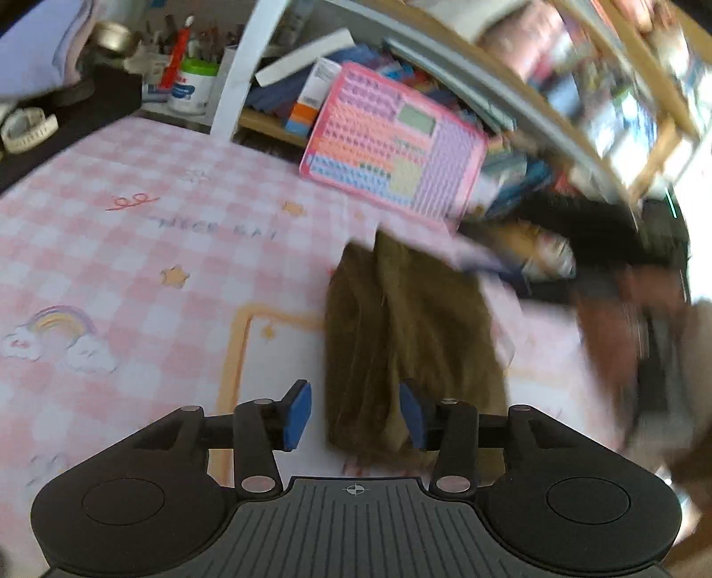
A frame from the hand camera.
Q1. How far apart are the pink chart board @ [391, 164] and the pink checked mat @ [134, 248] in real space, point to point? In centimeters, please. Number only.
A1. 41.2

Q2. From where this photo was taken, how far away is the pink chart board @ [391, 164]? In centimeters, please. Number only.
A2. 51.4

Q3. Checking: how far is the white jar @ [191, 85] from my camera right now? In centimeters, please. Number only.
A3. 44.0

